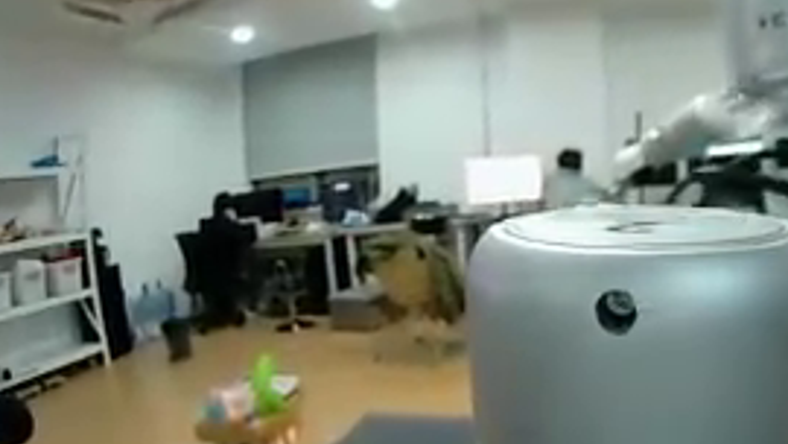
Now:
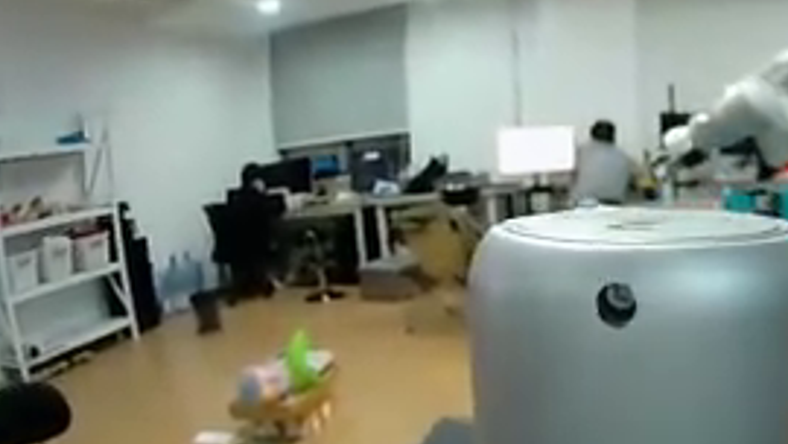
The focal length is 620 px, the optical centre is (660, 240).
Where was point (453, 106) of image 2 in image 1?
[423, 137]
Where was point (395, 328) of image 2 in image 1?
[363, 357]
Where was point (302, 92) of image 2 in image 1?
[274, 122]
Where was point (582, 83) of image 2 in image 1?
[550, 112]
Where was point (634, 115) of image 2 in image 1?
[602, 143]
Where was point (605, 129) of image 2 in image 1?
[572, 158]
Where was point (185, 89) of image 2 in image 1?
[159, 116]
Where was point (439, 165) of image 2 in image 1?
[408, 195]
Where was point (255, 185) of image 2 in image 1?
[227, 214]
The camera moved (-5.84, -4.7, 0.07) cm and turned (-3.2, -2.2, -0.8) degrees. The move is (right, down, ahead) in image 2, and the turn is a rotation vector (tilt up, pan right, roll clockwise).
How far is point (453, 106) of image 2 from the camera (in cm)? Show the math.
Match in image 1: (423, 137)
Lens distortion: too large to triangulate
Depth ≈ 487.9 cm
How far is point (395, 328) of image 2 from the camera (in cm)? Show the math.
Match in image 1: (363, 357)
Lens distortion: too large to triangulate
Depth ≈ 364.9 cm
